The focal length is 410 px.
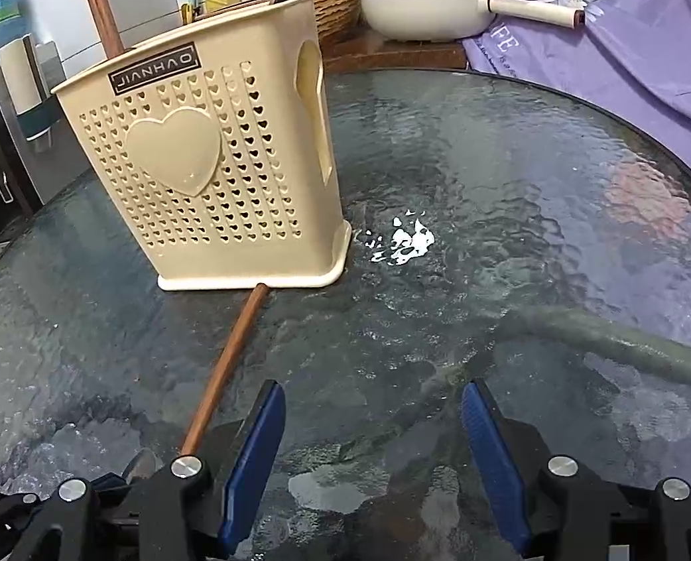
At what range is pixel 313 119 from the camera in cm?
19.0

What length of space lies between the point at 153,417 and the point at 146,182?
0.126 metres

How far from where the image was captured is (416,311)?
0.707 ft

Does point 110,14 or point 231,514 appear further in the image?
point 110,14

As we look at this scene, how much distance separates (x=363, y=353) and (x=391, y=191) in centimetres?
15.1

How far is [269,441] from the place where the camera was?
9.9cm

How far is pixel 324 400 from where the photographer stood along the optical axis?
186 millimetres

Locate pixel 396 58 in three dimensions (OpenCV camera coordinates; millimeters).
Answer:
(88, -409, 667)

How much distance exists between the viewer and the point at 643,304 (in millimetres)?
186

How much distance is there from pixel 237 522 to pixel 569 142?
395 millimetres

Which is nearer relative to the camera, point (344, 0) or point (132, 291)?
point (132, 291)

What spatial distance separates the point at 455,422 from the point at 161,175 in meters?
0.189

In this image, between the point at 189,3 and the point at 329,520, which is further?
the point at 189,3

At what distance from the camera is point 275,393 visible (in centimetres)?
11.2

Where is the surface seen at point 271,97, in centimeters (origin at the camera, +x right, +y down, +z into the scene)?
(-3.2, -7.8, 16.1)

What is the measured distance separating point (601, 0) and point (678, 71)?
0.389 meters

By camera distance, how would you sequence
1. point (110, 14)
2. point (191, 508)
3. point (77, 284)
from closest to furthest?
point (191, 508) → point (110, 14) → point (77, 284)

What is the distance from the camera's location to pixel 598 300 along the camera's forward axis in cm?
19.6

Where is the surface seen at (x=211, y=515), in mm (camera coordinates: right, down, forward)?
(-27, 46, 67)

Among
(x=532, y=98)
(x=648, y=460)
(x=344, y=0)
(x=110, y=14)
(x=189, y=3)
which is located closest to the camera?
(x=648, y=460)

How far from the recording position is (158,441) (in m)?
0.181

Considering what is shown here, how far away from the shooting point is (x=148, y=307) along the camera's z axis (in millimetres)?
258

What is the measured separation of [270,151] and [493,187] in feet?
0.596
